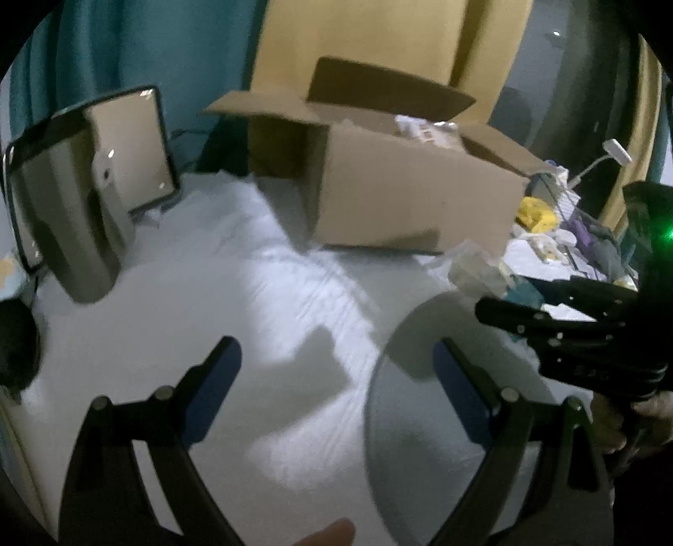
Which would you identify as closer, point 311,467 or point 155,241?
point 311,467

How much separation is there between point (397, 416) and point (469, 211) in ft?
0.712

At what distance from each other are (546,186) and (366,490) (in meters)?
0.668

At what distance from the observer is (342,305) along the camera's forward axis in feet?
0.721

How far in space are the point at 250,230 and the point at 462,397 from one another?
0.254m

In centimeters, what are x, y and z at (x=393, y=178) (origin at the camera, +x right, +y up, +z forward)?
(5.2, 8.3, 21.4)

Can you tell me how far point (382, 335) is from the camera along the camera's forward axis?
0.203m

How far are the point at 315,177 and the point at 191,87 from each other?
0.874 ft

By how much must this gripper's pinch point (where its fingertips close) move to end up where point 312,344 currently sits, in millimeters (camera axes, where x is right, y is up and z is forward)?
(-16, -19, 56)

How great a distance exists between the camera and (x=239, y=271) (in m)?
0.224

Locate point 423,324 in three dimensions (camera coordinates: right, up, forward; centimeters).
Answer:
(7.9, -4.6, 21.6)

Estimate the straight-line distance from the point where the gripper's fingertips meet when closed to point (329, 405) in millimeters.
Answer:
58

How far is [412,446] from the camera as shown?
136 mm

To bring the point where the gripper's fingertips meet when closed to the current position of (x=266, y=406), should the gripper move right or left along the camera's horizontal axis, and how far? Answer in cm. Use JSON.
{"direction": "left", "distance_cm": 4.3}

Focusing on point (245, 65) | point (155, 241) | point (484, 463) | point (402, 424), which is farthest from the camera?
point (245, 65)

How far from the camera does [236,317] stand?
0.190 metres

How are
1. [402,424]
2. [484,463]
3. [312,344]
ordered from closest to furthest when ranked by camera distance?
[484,463] < [402,424] < [312,344]

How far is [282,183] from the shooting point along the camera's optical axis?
377 mm

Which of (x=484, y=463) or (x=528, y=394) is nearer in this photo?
(x=484, y=463)

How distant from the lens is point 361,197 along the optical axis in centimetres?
21.8

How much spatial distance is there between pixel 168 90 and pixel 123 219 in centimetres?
22.8

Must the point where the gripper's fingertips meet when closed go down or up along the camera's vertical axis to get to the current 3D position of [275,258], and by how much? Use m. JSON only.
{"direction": "up", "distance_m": 0.048}

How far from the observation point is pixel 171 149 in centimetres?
25.6

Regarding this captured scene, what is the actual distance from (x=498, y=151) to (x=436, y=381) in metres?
0.348

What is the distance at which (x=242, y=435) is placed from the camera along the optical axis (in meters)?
0.127

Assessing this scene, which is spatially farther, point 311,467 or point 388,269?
point 388,269

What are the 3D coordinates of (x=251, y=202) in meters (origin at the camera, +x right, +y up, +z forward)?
(-0.105, 0.089, 0.305)
